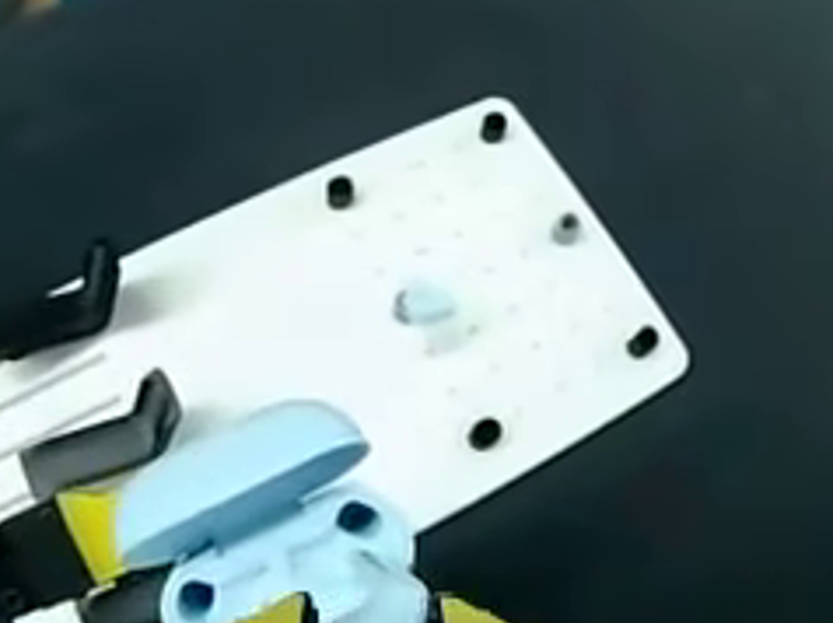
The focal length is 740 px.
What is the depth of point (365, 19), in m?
0.38
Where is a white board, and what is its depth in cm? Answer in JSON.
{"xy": [264, 302], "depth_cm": 30.3}
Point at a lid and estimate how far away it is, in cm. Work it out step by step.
Pixel: (239, 477)
Endpoints: (117, 535), (356, 425)
Apparent size = sqrt((356 - 117)^2 + (535 - 425)^2) = 263 px
True size ≈ 4.4 cm
Depth = focal length * true size / apparent size = 740 * 4.4 / 263 = 12.4 cm
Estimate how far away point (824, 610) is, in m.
0.27
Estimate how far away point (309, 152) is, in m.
0.34
